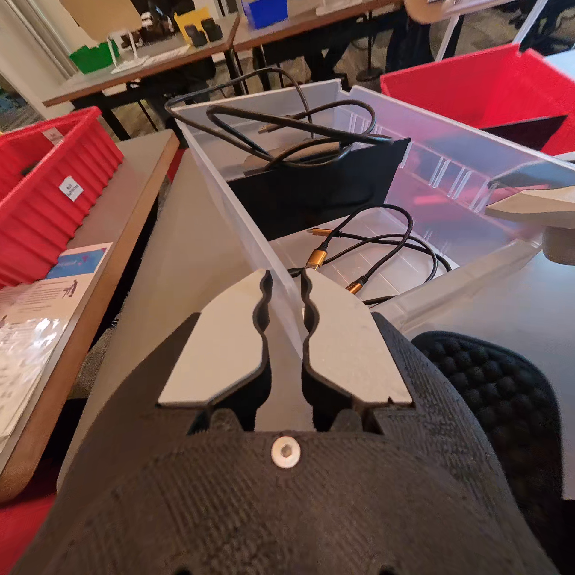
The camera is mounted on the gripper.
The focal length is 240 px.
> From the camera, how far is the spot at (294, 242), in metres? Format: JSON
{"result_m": 0.28}
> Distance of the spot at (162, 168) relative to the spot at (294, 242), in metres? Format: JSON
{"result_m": 0.47}
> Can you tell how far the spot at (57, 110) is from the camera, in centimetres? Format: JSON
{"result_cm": 328}
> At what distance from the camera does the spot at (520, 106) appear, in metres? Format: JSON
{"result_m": 0.38}
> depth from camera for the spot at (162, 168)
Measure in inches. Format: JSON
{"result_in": 22}
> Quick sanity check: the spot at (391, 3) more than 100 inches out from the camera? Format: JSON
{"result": false}
